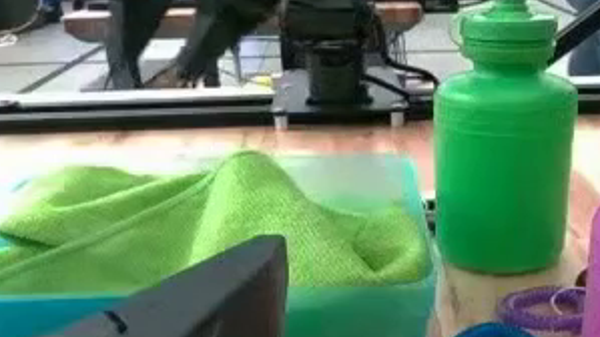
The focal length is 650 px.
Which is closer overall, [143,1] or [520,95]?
[520,95]

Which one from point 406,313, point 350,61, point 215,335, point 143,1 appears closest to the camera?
point 215,335

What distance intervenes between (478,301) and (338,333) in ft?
0.389

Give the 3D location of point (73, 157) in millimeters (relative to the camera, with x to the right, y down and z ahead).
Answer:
(-214, -10, 659)

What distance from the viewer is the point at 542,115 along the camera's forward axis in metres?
0.368

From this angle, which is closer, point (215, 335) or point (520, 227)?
point (215, 335)

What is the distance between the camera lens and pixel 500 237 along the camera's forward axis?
398 mm

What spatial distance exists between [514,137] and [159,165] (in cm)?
36.5

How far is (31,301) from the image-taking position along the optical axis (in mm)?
306

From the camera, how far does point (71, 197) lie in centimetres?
43.8

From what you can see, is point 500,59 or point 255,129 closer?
point 500,59

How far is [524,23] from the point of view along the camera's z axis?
368mm

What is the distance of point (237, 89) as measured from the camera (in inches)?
32.15

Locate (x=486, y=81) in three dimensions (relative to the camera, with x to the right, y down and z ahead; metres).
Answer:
(0.114, -0.053, 0.384)

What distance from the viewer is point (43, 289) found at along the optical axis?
373 mm

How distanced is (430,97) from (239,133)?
21.4 cm

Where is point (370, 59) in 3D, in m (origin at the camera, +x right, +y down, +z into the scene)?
(0.084, -0.128, 0.760)

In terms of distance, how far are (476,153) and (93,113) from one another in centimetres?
49.2

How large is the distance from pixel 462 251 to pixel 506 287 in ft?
0.122

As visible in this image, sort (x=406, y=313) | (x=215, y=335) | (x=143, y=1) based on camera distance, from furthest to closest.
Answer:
(x=143, y=1)
(x=406, y=313)
(x=215, y=335)

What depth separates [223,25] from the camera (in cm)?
48.4

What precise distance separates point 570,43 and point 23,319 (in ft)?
2.171

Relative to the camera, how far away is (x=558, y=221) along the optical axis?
0.407 meters
